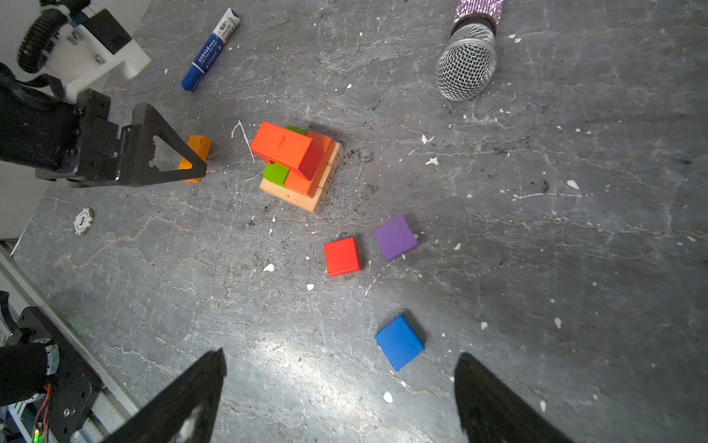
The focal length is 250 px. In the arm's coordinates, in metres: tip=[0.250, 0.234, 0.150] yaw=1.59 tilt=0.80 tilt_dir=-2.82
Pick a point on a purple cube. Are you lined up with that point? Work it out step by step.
Purple cube: at (396, 240)
Where the gripper would land if lowered vertically: (380, 328)
Gap right in the image ~ 0.018 m
Gap up in the image ~ 0.069 m
Image right, in the arm's axes = (cos(yaw), sin(yaw)) = (cos(1.59), sin(1.59)) = (-0.019, 1.000)
Image up, in the arm's axes = (-sin(yaw), cos(yaw)) = (-1.000, -0.019)
Move = gap right * image right + gap up * image up = 0.018 * (-0.019, 1.000) + 0.069 * (-1.000, -0.019) = (-0.069, 0.017) m
Goal = tip + move = (0.250, 0.234) + (-0.069, 0.017) = (0.181, 0.251) m
Length of the move = sqrt((-0.069)**2 + 0.017**2) = 0.071 m
Lined up (within 0.02 m)? 0.071 >= 0.02, so no
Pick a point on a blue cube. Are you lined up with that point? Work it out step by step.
Blue cube: at (399, 342)
Where the gripper would land if lowered vertically: (380, 328)
Gap right in the image ~ 0.015 m
Gap up in the image ~ -0.009 m
Image right, in the arm's axes = (cos(yaw), sin(yaw)) = (cos(1.59), sin(1.59)) = (-0.019, 1.000)
Image up, in the arm's axes = (-sin(yaw), cos(yaw)) = (-1.000, -0.019)
Move = gap right * image right + gap up * image up = 0.015 * (-0.019, 1.000) + (-0.009) * (-1.000, -0.019) = (0.009, 0.015) m
Goal = tip + move = (0.250, 0.234) + (0.009, 0.015) = (0.259, 0.249) m
Length of the move = sqrt(0.009**2 + 0.015**2) = 0.017 m
Lined up (within 0.02 m)? 0.017 < 0.02, so yes
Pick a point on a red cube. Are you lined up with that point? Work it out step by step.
Red cube: at (340, 251)
Where the gripper would land if lowered vertically: (380, 328)
Gap right in the image ~ -0.034 m
Gap up in the image ~ 0.064 m
Image right, in the arm's axes = (cos(yaw), sin(yaw)) = (cos(1.59), sin(1.59)) = (-0.019, 1.000)
Image up, in the arm's axes = (-sin(yaw), cos(yaw)) = (-1.000, -0.019)
Move = gap right * image right + gap up * image up = -0.034 * (-0.019, 1.000) + 0.064 * (-1.000, -0.019) = (-0.063, -0.035) m
Goal = tip + move = (0.250, 0.234) + (-0.063, -0.035) = (0.187, 0.199) m
Length of the move = sqrt((-0.063)**2 + (-0.035)**2) = 0.072 m
Lined up (within 0.02 m)? 0.072 >= 0.02, so no
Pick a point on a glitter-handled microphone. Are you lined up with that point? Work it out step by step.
Glitter-handled microphone: at (468, 59)
Where the gripper would land if lowered vertically: (380, 328)
Gap right in the image ~ 0.091 m
Gap up in the image ~ 0.203 m
Image right, in the arm's axes = (cos(yaw), sin(yaw)) = (cos(1.59), sin(1.59)) = (-0.019, 1.000)
Image up, in the arm's axes = (-sin(yaw), cos(yaw)) = (-1.000, -0.019)
Move = gap right * image right + gap up * image up = 0.091 * (-0.019, 1.000) + 0.203 * (-1.000, -0.019) = (-0.205, 0.087) m
Goal = tip + move = (0.250, 0.234) + (-0.205, 0.087) = (0.045, 0.321) m
Length of the move = sqrt((-0.205)**2 + 0.087**2) = 0.223 m
Lined up (within 0.02 m)? 0.223 >= 0.02, so no
